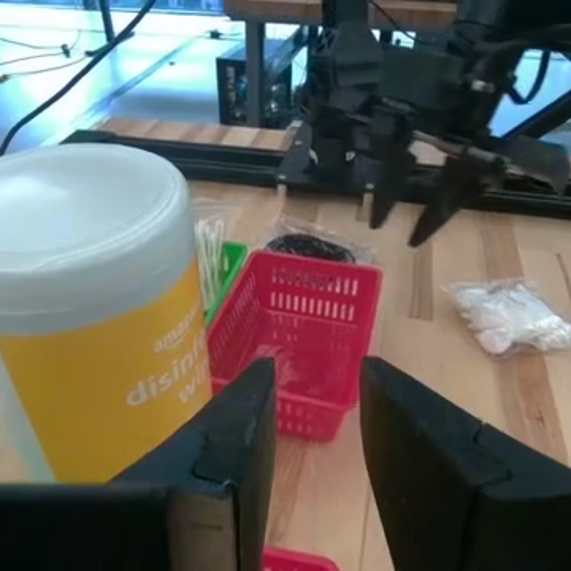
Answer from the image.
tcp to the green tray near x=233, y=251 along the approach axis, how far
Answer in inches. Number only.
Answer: 13.7
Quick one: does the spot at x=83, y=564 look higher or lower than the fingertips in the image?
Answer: lower
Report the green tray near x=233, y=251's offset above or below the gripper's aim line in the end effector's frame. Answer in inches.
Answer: 2.7 down
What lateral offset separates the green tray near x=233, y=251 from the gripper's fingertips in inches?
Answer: 2.0 left
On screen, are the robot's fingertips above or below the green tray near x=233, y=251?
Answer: below
